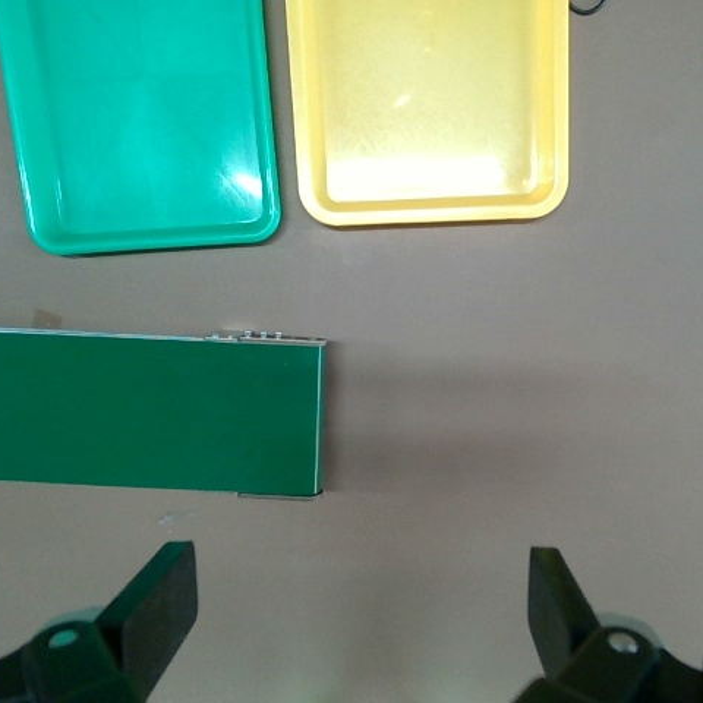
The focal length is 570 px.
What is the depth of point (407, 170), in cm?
57.6
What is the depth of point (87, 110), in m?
0.564
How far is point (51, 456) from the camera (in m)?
0.549
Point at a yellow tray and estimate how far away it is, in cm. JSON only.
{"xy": [432, 101], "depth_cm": 56.5}
